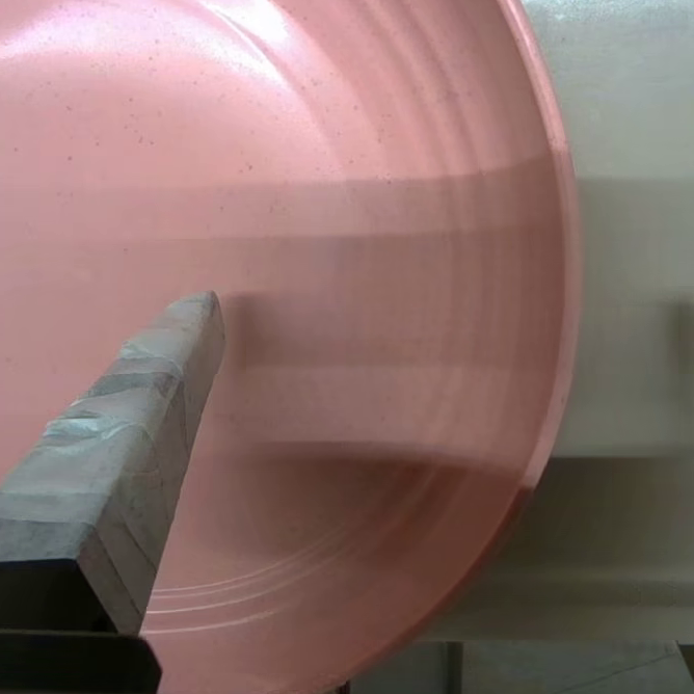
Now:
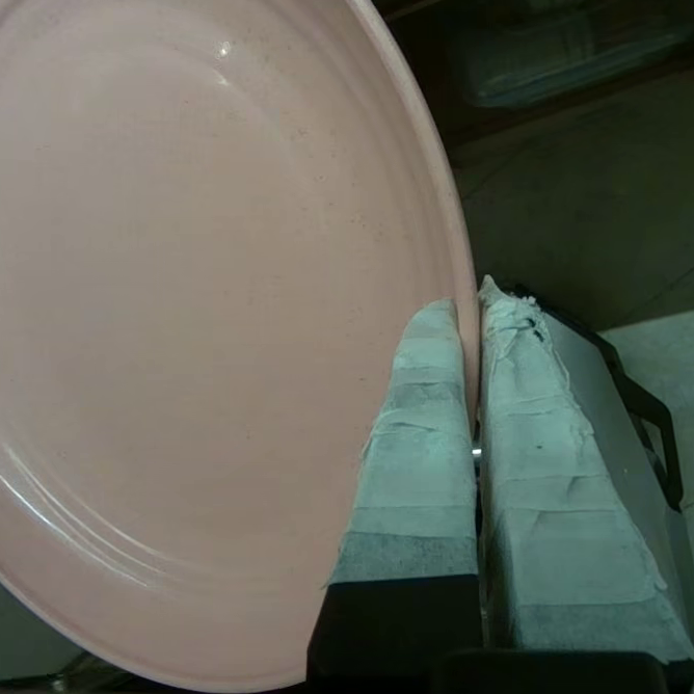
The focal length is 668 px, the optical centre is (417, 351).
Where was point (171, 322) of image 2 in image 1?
out of view
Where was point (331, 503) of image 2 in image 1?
out of view
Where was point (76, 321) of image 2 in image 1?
out of view
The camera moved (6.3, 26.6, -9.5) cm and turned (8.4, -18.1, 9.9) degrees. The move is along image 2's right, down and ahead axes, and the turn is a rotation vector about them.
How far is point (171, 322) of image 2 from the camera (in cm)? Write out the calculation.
Same point in image 1: out of view, so can't triangulate
Estimated depth ≈ 18.8 cm
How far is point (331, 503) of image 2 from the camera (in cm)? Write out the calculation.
Same point in image 1: out of view, so can't triangulate
Estimated depth ≈ 17.7 cm
